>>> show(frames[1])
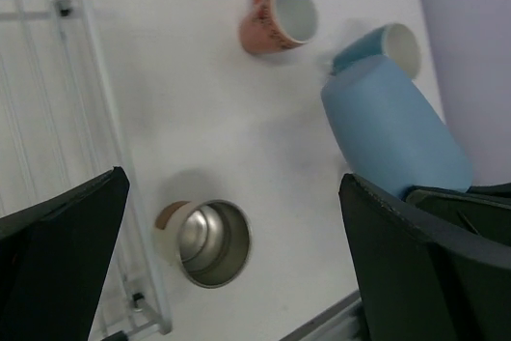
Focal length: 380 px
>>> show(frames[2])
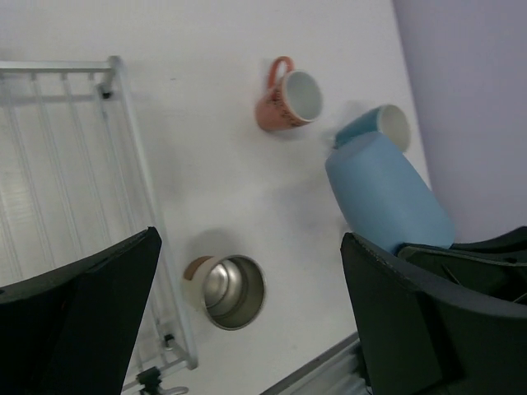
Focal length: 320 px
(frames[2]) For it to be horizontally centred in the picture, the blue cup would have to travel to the left.
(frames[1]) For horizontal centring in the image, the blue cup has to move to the left.
